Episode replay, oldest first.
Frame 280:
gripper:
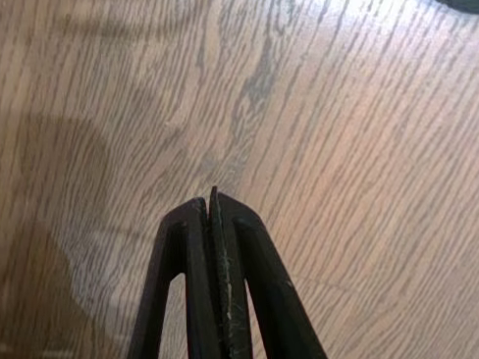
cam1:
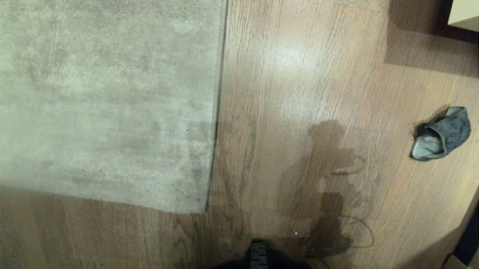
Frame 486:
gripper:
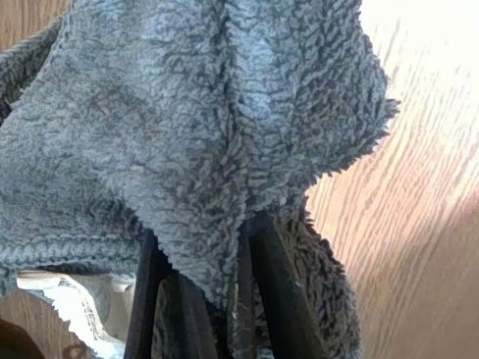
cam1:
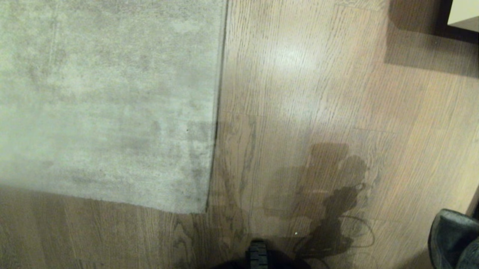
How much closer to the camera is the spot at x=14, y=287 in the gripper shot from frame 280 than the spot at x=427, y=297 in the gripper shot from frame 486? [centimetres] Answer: 11.9
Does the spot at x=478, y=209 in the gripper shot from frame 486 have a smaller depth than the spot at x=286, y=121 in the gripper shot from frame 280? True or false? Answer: false
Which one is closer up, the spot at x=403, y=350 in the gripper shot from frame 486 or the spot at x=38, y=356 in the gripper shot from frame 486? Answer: spot at x=38, y=356 in the gripper shot from frame 486
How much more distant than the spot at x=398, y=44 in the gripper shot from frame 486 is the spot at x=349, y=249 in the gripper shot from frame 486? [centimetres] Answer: 10.1
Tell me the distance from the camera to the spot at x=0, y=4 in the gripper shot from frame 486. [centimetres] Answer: 39.6
